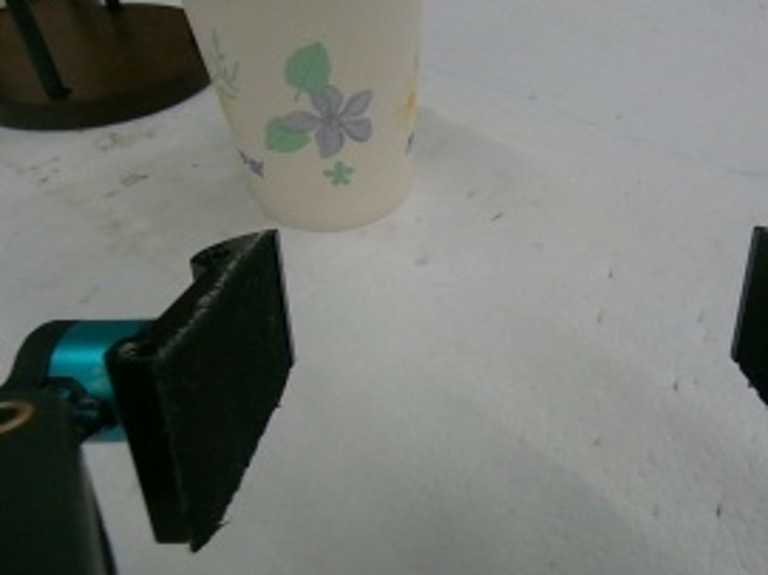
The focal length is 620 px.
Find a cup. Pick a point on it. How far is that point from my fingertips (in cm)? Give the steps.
Where the fingertips would meet: pixel (512, 335), depth ≈ 11.2 cm
Cup: pixel (304, 24), depth ≈ 14.6 cm
Ahead = object depth − fingertip depth = 14.6 − 11.2 = 3.4 cm
Right of the fingertips ≈ -4.7 cm
Down from the fingertips ≈ -7.2 cm
Total distance = √(ahead² + right² + down²) = √(3.4² + (-4.7)² + (-7.2)²) = 9.2 cm
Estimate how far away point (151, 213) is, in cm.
20.0
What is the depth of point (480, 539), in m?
0.12
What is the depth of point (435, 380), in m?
0.15
